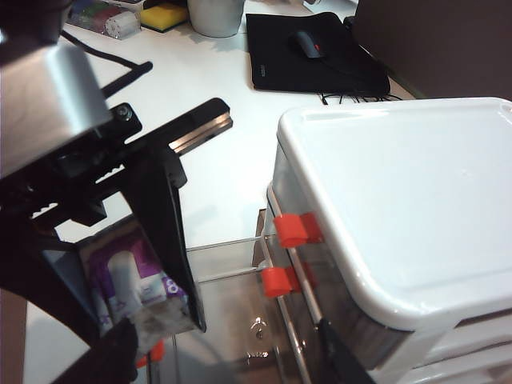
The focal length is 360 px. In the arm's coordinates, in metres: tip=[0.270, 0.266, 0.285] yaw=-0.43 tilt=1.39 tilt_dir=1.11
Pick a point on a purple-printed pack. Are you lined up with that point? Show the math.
Purple-printed pack: pixel (130, 286)
Spot straight below the gripper: (220, 366)
Gap right in the image ≈ -0.042 m
Gap up in the image ≈ 0.046 m
Image right, in the arm's axes = (cos(yaw), sin(yaw)) = (cos(-0.43), sin(-0.43)) = (0.909, -0.417)
Image up, in the arm's axes = (-sin(yaw), cos(yaw)) = (0.417, 0.909)
Move = gap right × image right + gap up × image up = -0.042 × (0.909, -0.417) + 0.046 × (0.417, 0.909) = (-0.019, 0.059) m
New position = tip + move = (0.270, 0.266) + (-0.019, 0.059) = (0.251, 0.325) m
Distance to move = √((-0.019)² + 0.059²) = 0.062 m
Lined up (within 0.02 m)? 0.062 ≥ 0.02, so no
